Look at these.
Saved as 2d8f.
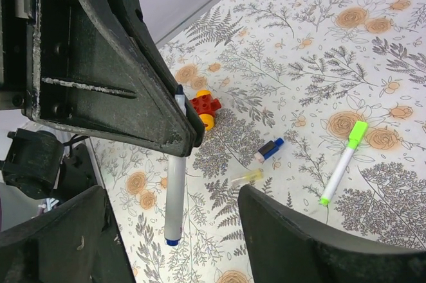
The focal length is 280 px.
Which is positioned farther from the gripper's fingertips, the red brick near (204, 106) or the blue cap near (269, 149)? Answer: the red brick
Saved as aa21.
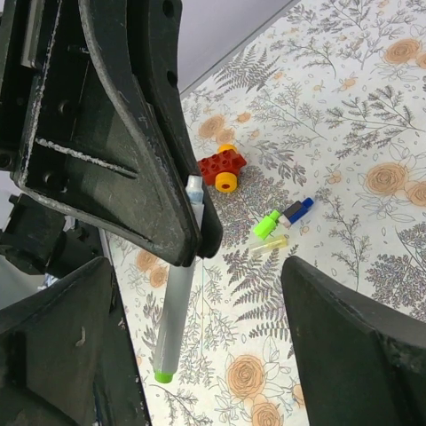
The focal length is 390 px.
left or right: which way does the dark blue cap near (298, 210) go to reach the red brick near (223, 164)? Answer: left
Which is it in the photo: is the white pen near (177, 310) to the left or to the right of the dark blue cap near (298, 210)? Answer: left
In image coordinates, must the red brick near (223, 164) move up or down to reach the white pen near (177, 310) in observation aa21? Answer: down
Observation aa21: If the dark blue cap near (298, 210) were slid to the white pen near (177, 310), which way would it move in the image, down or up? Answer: down
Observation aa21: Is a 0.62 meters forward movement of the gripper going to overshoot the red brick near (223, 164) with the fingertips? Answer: yes
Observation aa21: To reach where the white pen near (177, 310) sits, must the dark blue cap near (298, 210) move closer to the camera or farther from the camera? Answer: closer
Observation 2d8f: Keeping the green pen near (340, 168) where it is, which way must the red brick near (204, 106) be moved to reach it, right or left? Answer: right
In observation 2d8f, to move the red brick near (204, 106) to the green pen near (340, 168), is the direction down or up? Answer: down
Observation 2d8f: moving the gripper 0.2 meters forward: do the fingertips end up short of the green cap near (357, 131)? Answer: no
